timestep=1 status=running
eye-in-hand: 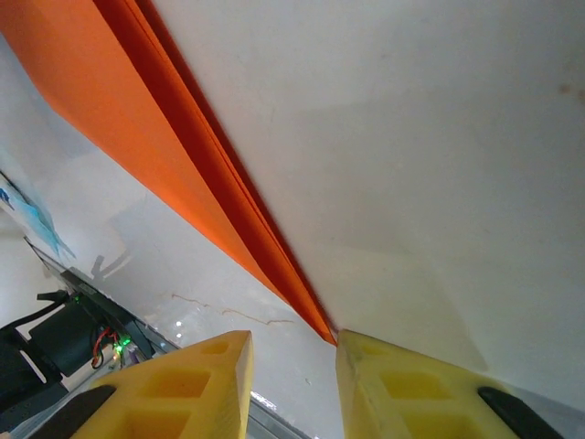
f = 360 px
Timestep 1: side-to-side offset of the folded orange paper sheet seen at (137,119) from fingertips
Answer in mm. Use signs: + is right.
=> -41
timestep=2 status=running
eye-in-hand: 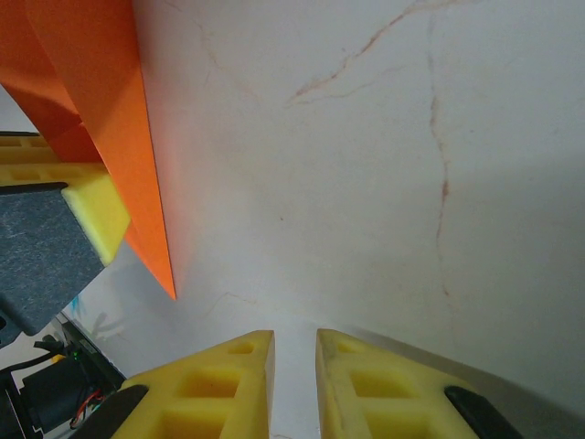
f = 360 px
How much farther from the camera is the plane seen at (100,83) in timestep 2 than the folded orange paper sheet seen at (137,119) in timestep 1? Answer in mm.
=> 34
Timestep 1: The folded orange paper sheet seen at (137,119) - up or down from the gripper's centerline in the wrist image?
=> up
